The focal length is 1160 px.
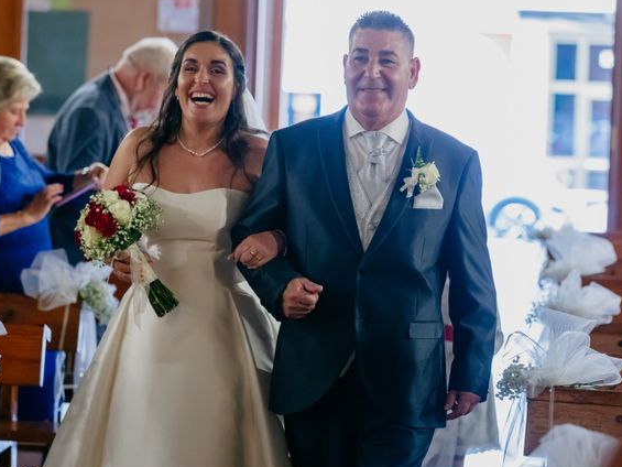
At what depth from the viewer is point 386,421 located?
3217 millimetres

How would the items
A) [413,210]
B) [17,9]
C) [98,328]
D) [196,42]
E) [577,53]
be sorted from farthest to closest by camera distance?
[577,53] > [17,9] > [98,328] > [196,42] > [413,210]

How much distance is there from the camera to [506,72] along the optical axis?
8.86m

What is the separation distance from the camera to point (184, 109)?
12.6ft

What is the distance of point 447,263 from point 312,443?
642 millimetres

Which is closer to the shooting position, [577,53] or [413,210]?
[413,210]

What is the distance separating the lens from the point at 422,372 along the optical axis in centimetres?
325

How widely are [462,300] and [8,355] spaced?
1.95 metres

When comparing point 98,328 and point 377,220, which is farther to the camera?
point 98,328

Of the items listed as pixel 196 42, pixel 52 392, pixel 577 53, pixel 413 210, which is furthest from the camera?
pixel 577 53

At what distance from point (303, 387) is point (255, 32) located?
197 inches

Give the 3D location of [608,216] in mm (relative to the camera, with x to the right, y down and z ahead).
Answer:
(2095, -120, 8218)

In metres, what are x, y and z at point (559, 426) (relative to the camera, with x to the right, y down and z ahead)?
(0.61, 0.47, 2.85)

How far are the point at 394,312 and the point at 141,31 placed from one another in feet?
22.0

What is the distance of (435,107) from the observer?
832cm

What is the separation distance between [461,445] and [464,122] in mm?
4048

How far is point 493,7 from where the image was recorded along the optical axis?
8865 millimetres

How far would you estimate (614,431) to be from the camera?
342 cm

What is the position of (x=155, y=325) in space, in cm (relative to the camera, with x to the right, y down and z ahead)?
(-50, 30, 376)

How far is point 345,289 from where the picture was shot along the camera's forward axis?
10.8ft

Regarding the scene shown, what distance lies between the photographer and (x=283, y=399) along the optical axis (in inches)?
131

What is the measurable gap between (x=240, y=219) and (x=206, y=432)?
702mm

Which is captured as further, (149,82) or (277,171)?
(149,82)
